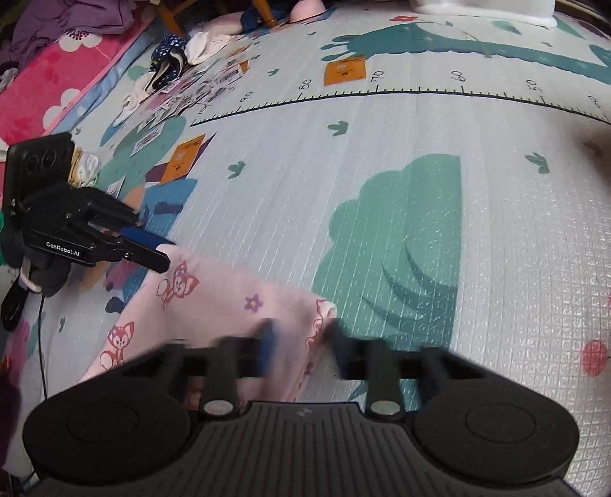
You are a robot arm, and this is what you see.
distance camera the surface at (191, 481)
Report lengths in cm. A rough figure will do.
Maybe 3 centimetres.
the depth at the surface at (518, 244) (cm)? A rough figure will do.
Approximately 15 centimetres.
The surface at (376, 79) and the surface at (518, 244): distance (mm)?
~260 millimetres
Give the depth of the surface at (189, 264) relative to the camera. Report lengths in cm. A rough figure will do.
That's 22 centimetres.
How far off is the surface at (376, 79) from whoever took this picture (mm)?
Somewhere near 292 millimetres.
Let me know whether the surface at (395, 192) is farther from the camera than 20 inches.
No.
